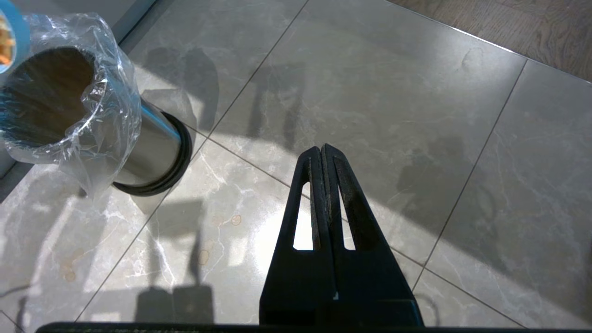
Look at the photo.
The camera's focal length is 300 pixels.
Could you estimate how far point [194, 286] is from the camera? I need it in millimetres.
around 653 mm
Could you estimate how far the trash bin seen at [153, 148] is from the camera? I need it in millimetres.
around 626 mm
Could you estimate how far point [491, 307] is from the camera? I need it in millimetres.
around 592 mm
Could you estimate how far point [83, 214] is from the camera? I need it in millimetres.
around 723 mm
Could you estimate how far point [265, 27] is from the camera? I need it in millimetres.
around 823 mm
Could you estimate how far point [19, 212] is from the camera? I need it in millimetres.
around 739 mm
